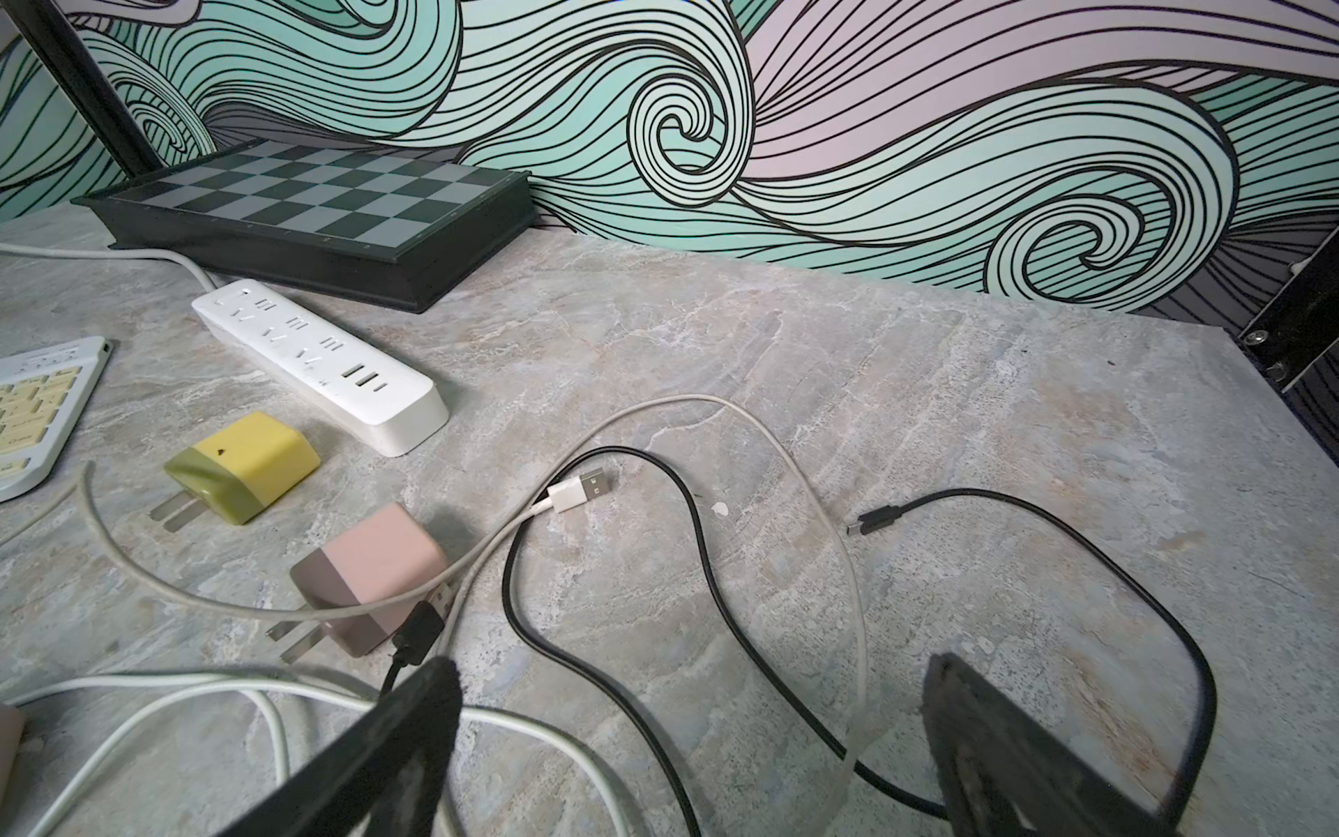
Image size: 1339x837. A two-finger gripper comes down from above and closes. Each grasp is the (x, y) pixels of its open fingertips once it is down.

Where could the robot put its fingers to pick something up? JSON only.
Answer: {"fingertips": [[263, 414], [377, 335]]}

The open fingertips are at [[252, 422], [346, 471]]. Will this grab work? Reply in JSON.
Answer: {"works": true}

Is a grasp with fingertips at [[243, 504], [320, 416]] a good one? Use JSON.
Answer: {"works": false, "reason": "finger_hits_object"}

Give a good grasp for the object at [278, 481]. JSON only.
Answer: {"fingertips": [[206, 531], [306, 430]]}

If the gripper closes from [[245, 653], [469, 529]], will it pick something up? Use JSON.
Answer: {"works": false, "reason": "blocked"}

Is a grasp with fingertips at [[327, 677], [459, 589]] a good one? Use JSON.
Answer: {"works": false, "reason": "slips"}

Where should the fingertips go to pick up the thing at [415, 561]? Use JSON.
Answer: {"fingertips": [[414, 700], [437, 508]]}

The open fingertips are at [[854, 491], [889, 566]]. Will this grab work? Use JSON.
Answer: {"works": true}

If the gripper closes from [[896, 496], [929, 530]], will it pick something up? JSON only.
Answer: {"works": true}

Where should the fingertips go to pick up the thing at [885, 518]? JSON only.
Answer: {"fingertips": [[891, 493], [926, 540]]}

